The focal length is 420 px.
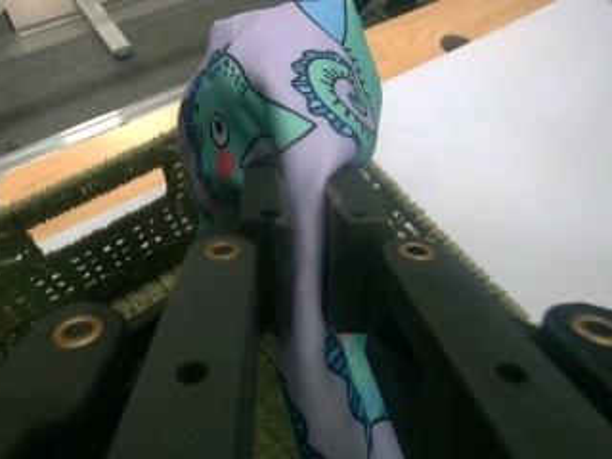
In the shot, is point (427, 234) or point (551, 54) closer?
point (427, 234)

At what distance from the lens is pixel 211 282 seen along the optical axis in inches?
2.71

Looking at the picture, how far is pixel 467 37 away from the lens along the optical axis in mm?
559

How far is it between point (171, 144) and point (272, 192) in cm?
15.3

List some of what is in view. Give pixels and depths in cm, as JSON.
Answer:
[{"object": "cloth", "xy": [289, 115], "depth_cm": 9.9}]

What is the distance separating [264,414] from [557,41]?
571 millimetres

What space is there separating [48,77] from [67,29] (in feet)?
0.825

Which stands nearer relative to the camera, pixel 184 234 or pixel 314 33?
pixel 314 33

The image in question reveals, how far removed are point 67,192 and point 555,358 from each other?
20.7 centimetres

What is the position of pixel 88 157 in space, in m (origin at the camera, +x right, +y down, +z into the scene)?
(-0.201, -0.067, 0.365)

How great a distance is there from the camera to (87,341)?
5.9cm

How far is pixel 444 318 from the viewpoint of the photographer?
0.212 feet

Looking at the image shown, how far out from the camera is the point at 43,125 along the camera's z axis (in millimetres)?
1133

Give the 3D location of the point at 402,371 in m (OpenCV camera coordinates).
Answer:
(0.017, 0.026, 0.078)

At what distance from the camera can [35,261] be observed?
0.216 metres

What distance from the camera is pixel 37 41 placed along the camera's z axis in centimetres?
130.6

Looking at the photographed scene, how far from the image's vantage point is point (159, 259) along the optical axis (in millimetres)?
292

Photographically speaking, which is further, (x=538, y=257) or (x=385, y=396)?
(x=538, y=257)
